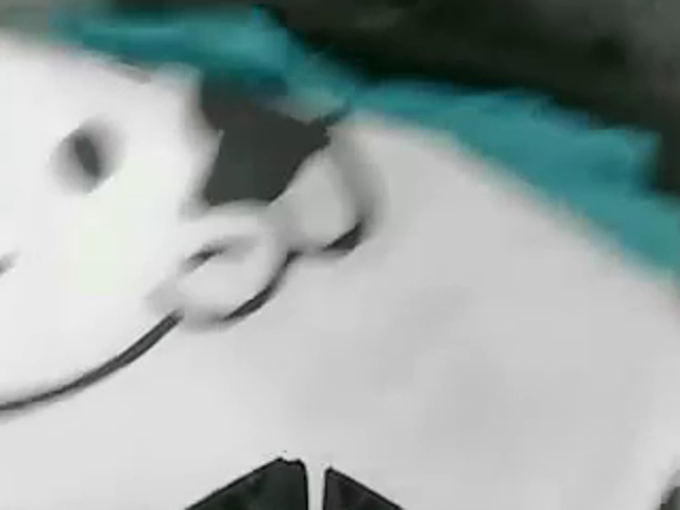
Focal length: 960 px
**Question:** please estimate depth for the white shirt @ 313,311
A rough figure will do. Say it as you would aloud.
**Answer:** One hundred eighty-one millimetres

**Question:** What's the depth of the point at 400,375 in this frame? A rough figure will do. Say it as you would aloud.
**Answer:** One hundred eighty-one millimetres

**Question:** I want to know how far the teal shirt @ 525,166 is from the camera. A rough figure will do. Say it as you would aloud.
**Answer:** One hundred eighty-five millimetres

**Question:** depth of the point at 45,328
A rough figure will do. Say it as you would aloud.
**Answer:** One hundred eighty-one millimetres

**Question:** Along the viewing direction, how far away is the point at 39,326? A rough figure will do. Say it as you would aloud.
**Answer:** One hundred eighty millimetres

